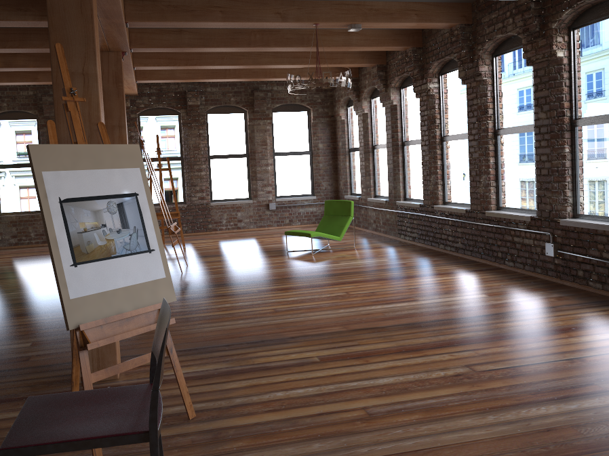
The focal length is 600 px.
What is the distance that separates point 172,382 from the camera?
401 centimetres

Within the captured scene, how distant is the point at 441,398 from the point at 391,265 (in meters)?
4.63

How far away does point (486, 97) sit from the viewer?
25.4 ft

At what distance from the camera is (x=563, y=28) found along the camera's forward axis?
20.5ft

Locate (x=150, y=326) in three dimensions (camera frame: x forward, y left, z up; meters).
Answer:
(3.24, 0.83, -0.53)

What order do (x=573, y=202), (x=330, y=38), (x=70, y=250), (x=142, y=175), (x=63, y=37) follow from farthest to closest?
(x=330, y=38) > (x=573, y=202) > (x=63, y=37) > (x=142, y=175) > (x=70, y=250)

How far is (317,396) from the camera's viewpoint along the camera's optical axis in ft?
12.0

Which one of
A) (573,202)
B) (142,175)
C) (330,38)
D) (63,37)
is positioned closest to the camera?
(142,175)

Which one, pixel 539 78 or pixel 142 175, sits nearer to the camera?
pixel 142 175

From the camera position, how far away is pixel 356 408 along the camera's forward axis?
3.46 m

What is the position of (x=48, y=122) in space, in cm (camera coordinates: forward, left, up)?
(312, 135, 56)

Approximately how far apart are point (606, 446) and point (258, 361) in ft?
7.50

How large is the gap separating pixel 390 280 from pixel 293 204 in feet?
22.8

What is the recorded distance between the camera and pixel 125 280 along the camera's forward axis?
128 inches

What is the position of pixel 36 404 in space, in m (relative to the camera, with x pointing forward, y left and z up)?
(1.79, 0.79, -0.52)

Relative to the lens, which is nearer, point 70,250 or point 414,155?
point 70,250

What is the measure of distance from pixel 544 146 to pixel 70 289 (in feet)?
17.6

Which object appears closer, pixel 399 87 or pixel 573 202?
pixel 573 202

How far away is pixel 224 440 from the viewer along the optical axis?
313cm

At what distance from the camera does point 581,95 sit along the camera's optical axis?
623cm

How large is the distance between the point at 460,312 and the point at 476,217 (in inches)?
114

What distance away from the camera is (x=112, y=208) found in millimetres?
3286

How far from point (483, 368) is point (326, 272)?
12.9ft
